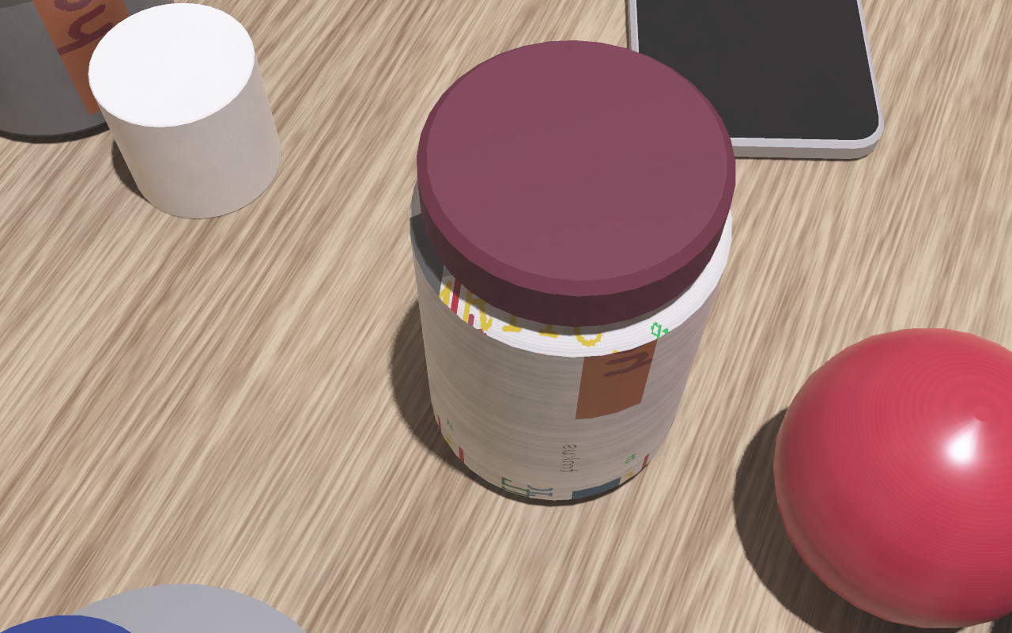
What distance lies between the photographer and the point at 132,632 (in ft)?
0.485

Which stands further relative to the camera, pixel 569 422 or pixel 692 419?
pixel 692 419

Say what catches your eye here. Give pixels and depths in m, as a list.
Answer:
- ball (904, 476): 0.218 m

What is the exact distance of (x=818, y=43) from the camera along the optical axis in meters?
0.346

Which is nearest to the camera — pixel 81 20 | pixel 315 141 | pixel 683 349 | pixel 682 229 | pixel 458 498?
pixel 682 229

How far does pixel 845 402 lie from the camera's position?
0.757 feet

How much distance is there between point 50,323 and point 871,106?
249 mm

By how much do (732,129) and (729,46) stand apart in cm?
3.3

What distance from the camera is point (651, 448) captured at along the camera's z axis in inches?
10.53

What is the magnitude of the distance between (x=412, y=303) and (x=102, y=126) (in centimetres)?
11.7

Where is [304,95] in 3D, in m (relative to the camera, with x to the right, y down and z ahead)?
(-0.063, -0.070, 0.344)

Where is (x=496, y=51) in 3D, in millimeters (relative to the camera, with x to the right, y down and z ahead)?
(-3, -86, 354)

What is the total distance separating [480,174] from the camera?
0.201m

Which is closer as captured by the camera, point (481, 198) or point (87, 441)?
point (481, 198)

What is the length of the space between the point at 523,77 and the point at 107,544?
0.517 ft

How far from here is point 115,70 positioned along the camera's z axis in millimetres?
293

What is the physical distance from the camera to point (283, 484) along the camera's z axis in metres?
0.280

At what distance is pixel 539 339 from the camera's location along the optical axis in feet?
0.672
